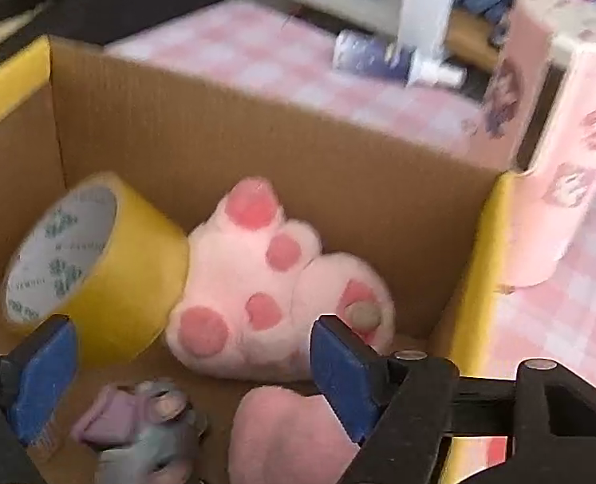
The point at (251, 443) is at a depth of 20.7cm.
The point at (372, 53) is at a depth of 49.7cm.
The point at (544, 245) is at a depth of 33.1cm.
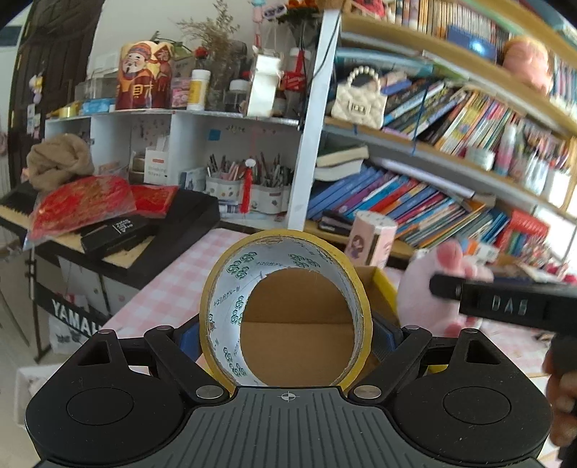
The point at (466, 49) is at a depth of 42.5cm.
The point at (427, 404) is at a depth of 5.0cm.
The point at (217, 45) is at a depth of 60.4cm.
